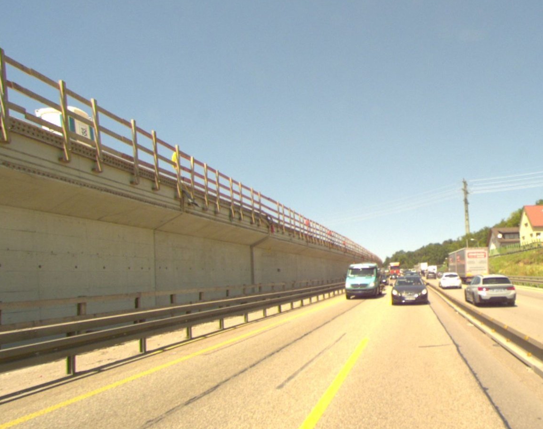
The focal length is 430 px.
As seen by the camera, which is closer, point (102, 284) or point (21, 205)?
point (21, 205)

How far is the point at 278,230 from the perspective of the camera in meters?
29.4

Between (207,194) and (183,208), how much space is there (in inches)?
71.5

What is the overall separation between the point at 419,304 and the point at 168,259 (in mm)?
11605

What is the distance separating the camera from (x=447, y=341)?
374 inches

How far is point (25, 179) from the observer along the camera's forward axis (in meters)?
12.1

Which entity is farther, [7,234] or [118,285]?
[118,285]

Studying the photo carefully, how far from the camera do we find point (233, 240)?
24651 millimetres

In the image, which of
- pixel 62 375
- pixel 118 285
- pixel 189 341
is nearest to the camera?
pixel 62 375

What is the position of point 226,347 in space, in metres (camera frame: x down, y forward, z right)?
(3.30, 11.20, -1.00)

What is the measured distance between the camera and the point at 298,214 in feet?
112

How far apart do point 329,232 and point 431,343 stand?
35742 millimetres

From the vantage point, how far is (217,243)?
77.2 feet

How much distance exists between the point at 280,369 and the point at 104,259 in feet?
31.2

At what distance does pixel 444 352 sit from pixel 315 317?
924 centimetres

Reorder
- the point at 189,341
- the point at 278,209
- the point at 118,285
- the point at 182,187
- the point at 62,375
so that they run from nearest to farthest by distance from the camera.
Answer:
the point at 62,375, the point at 189,341, the point at 118,285, the point at 182,187, the point at 278,209

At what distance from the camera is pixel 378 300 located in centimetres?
2472

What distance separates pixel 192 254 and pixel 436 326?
12228mm

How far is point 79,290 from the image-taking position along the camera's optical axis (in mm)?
14684

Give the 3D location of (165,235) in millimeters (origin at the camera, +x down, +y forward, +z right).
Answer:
(936, 19293, -3806)

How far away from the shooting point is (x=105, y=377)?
8.71 meters

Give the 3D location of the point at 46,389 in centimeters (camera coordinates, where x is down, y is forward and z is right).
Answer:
(292, 818, -347)

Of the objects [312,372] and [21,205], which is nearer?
[312,372]
